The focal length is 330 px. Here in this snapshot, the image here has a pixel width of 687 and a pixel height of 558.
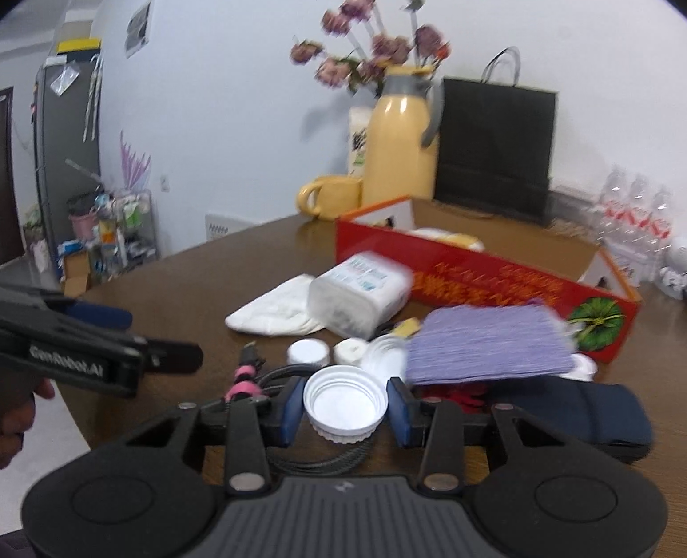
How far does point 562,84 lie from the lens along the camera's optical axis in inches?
20.43

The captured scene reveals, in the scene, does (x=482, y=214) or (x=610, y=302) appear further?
(x=482, y=214)

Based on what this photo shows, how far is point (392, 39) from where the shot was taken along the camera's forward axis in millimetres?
517

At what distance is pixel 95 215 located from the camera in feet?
5.307

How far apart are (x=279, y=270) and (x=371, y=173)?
29.7 cm

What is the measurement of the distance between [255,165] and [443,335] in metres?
1.060

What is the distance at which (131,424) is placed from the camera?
168mm

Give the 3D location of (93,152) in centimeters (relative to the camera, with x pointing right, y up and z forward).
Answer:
(-192.1, 103.5, 187.2)

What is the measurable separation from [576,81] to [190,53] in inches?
56.21

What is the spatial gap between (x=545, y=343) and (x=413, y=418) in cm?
12.2

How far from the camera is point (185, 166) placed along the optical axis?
4.326ft

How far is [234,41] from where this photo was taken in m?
0.953

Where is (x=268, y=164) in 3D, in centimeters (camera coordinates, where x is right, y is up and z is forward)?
(-25.2, 39.2, 105.9)

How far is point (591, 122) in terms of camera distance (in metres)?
0.513

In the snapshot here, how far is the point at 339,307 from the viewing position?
267mm

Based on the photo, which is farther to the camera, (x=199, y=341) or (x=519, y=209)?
(x=519, y=209)

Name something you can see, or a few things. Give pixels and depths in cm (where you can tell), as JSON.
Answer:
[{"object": "dark blue pouch", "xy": [567, 408], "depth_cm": 15.6}, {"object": "coiled black cable", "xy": [327, 457]}, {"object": "white screw lid", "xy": [345, 401], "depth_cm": 12.9}]

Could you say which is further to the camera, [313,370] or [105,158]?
[105,158]
